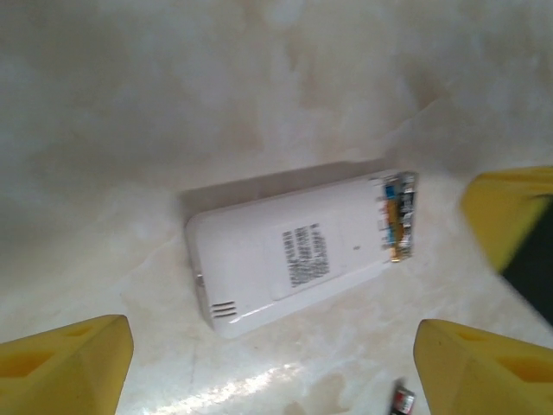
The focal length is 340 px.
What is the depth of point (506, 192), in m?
0.134
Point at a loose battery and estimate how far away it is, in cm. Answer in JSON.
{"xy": [402, 399], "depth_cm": 20.7}
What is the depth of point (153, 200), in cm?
13.8
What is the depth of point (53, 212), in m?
0.122
